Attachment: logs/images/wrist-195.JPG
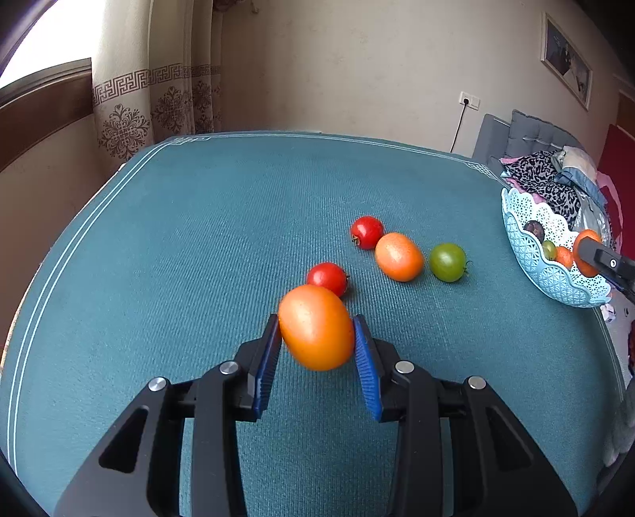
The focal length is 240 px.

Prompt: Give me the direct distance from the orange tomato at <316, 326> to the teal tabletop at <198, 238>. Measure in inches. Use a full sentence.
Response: The estimated distance from the teal tabletop at <198, 238> to the orange tomato at <316, 326> is 5.9 inches.

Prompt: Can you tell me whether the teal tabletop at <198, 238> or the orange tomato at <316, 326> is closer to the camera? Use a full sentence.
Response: The nearer to the camera, of the teal tabletop at <198, 238> and the orange tomato at <316, 326>, is the orange tomato.

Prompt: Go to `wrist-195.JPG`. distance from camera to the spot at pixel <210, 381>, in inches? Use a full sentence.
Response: In camera coordinates, the spot at pixel <210, 381> has a depth of 2.6 inches.

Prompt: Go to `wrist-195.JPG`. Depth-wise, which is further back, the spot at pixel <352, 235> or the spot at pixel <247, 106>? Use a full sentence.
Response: Given the spot at pixel <352, 235> and the spot at pixel <247, 106>, the farther one from the lens is the spot at pixel <247, 106>.

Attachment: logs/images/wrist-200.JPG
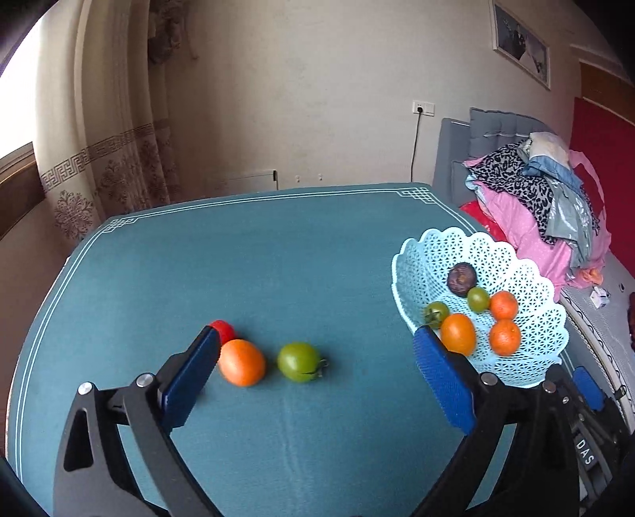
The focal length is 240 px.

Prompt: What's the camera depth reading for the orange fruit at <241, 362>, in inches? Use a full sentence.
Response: In this image, the depth of the orange fruit at <241, 362> is roughly 6.9 inches.

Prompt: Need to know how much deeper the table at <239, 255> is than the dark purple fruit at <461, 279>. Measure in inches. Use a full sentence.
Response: With the dark purple fruit at <461, 279> set to zero depth, the table at <239, 255> sits at 2.8 inches.

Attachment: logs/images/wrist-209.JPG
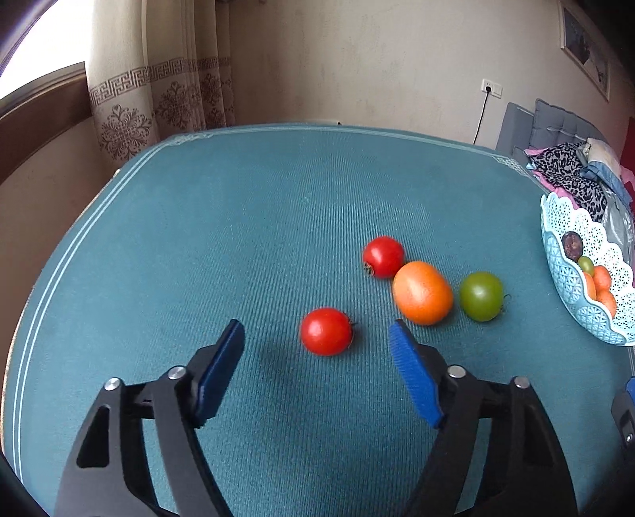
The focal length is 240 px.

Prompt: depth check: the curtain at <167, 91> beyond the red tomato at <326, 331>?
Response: yes

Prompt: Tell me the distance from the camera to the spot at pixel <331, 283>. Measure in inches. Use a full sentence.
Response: The estimated depth of the spot at pixel <331, 283> from the camera is 6.4 inches.

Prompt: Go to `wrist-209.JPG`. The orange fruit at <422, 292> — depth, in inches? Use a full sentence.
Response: The distance between the lens and the orange fruit at <422, 292> is 5.1 inches.

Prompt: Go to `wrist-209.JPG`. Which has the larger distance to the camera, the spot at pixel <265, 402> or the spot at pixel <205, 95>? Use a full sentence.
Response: In terms of distance to the camera, between the spot at pixel <265, 402> and the spot at pixel <205, 95> the larger belongs to the spot at pixel <205, 95>.

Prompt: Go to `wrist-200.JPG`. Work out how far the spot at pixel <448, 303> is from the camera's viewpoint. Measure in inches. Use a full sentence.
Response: Along the camera's viewing axis, the spot at pixel <448, 303> is 9.9 inches out.

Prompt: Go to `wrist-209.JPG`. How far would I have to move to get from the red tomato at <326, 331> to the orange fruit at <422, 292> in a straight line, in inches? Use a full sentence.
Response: Taking depth into account, the red tomato at <326, 331> and the orange fruit at <422, 292> are 2.3 inches apart.

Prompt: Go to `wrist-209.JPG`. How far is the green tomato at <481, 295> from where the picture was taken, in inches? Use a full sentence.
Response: The depth of the green tomato at <481, 295> is 5.1 inches.

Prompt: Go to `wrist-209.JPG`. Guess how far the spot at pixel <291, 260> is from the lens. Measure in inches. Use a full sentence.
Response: The picture puts the spot at pixel <291, 260> at a depth of 6.9 inches.

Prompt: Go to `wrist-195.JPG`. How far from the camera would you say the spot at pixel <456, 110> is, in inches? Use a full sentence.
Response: The distance between the lens and the spot at pixel <456, 110> is 46.5 inches.

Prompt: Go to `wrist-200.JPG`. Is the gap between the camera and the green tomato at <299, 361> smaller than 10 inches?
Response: yes

